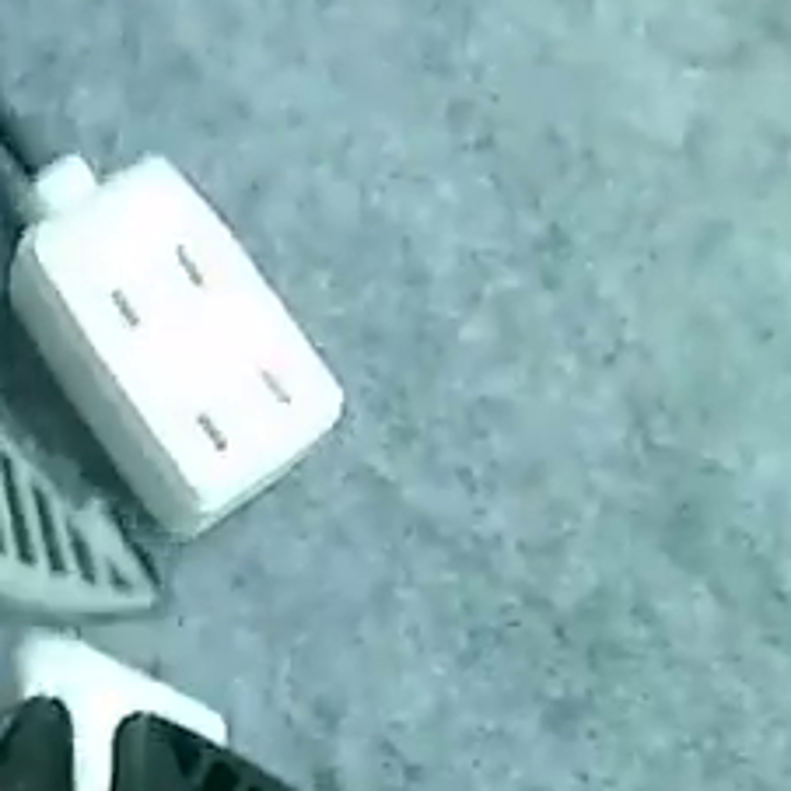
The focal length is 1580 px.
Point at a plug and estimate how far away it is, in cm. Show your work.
Position in the image: (166, 337)
Edges: (50, 170), (270, 485)
Size in the image = √((270 - 50)² + (485 - 170)²) = 384 px
Actual size ≈ 5.9 cm
Depth = focal length × actual size / size in the image = 1580 × 5.9 / 384 = 24.3 cm
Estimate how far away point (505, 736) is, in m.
0.243
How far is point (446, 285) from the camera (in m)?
0.260
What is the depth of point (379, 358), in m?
0.254
